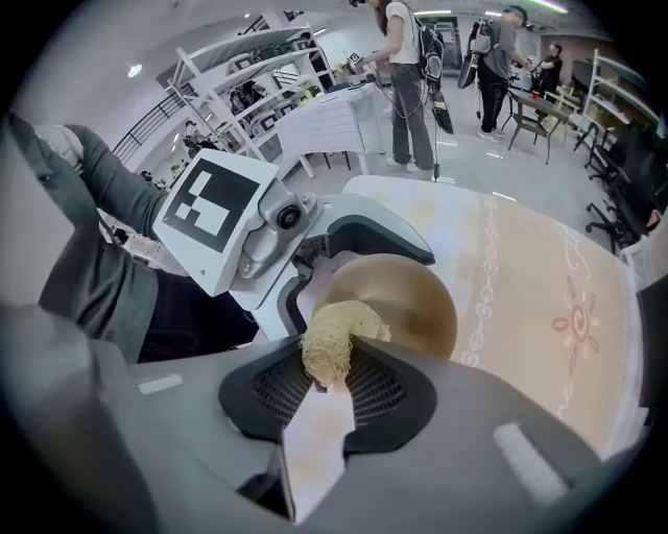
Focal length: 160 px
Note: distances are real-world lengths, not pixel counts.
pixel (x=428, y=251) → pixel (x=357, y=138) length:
1.29 metres
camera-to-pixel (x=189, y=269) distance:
0.08 metres
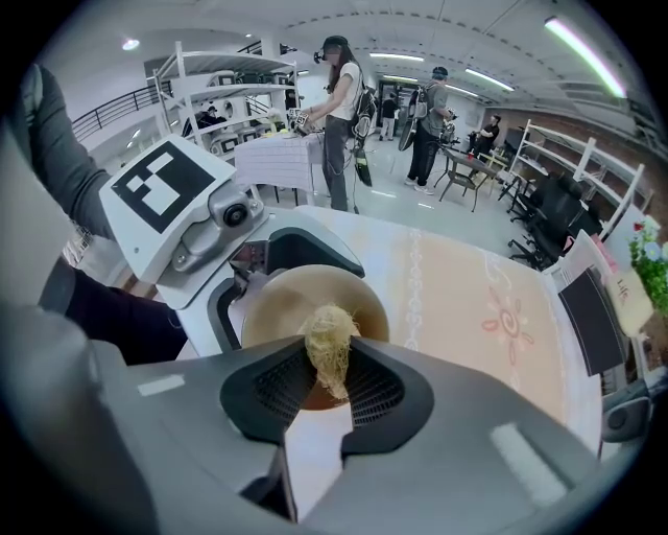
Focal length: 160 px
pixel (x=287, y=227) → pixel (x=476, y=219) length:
2.50 metres
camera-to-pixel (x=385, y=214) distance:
1.67 metres
